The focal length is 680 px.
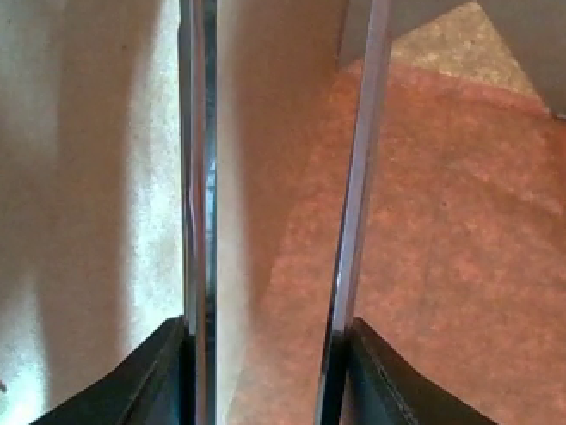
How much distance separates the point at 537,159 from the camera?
0.256 m

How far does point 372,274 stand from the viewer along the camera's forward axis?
0.232 m

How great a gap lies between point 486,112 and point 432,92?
22mm

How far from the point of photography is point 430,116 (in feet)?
0.867

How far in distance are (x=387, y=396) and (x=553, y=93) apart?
191mm

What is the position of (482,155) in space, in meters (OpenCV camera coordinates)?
(0.075, -0.021, 0.257)

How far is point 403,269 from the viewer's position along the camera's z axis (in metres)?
0.233

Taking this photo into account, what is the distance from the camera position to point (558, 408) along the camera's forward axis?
202 millimetres

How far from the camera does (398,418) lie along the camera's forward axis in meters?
0.088

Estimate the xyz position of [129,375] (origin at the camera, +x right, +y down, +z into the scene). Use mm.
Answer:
(-23, 25, 101)

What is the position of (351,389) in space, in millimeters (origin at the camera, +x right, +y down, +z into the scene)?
(10, 26, 98)

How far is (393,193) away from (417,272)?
0.108 ft

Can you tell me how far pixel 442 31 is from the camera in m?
0.243

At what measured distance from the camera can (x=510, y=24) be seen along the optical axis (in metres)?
0.233

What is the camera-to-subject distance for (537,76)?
247 mm
